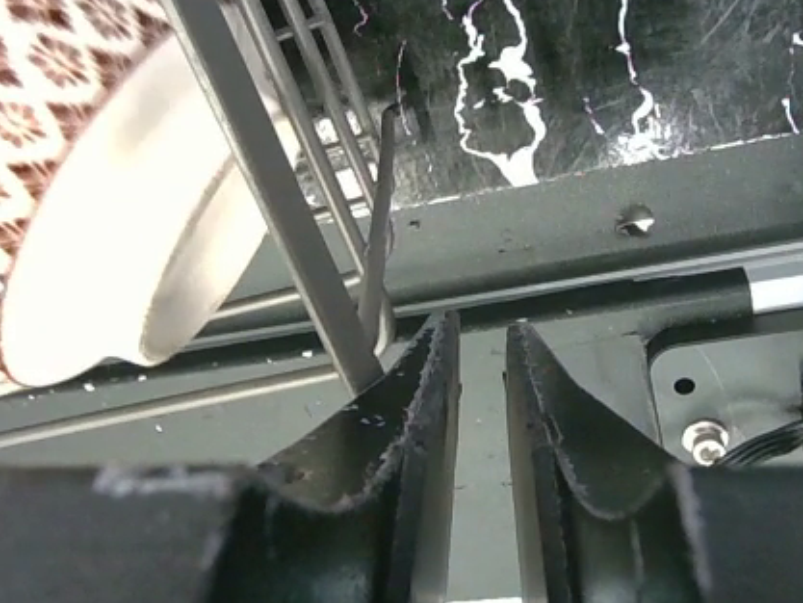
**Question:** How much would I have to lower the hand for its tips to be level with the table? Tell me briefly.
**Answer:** I'd estimate 7.4 centimeters.

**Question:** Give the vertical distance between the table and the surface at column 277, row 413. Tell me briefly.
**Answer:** It's 0.0 centimeters up.

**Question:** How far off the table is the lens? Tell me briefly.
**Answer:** The camera is at 19.9 centimeters.

